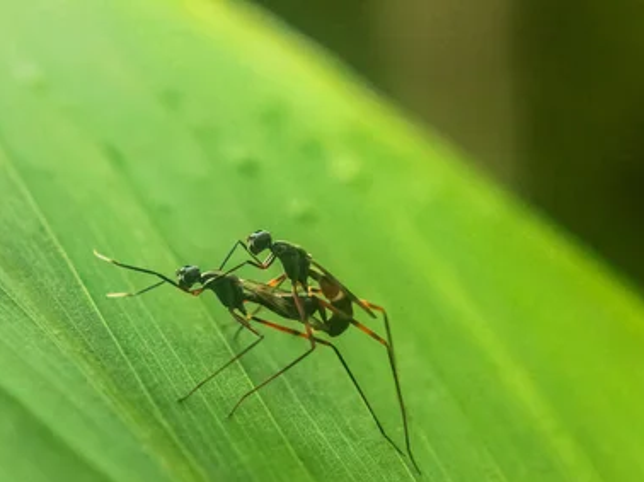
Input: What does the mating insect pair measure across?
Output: 10 mm
